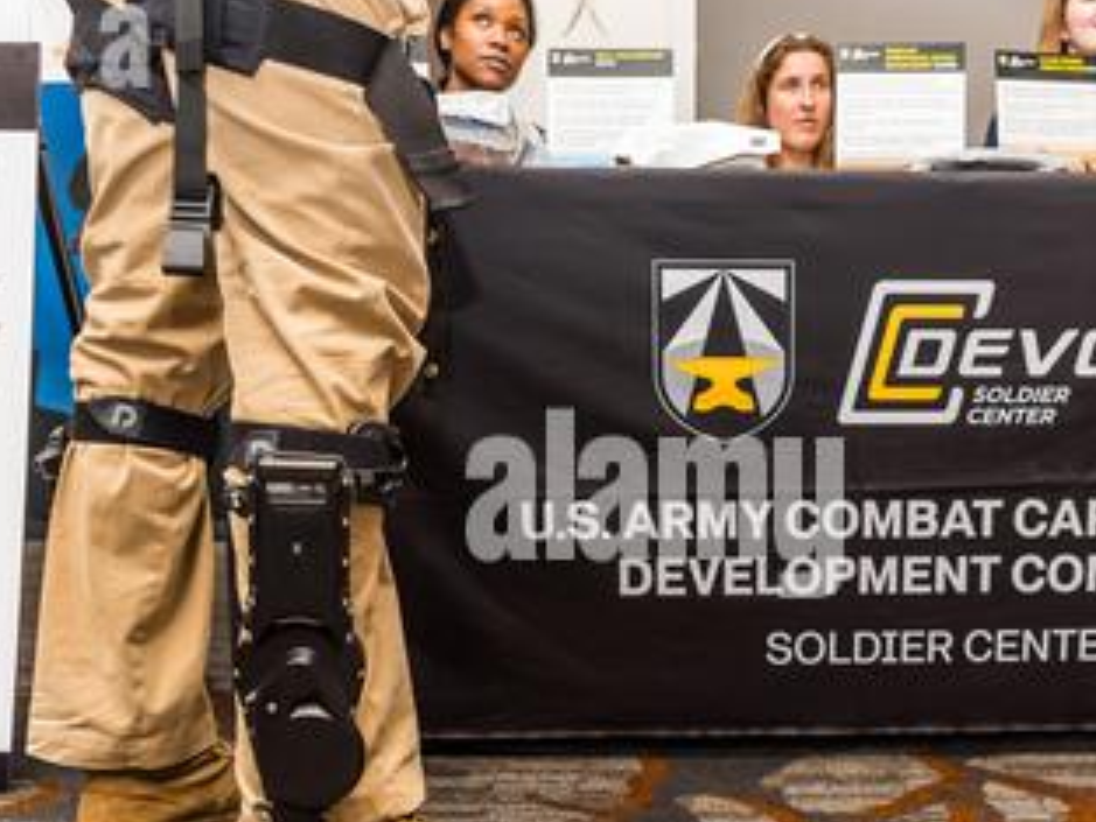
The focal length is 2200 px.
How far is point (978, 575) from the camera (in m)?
2.40
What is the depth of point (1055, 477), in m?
2.40
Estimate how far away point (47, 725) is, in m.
2.01
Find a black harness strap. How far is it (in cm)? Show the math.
Location: (131, 431)
Edges: (50, 435), (218, 424)
Apparent size = √((218 − 50)² + (435 − 424)²) = 168 px
Actual size ≈ 15.1 cm
Depth = focal length × actual size ÷ apparent size = 2200 × 15.1 ÷ 168 = 197.7 cm
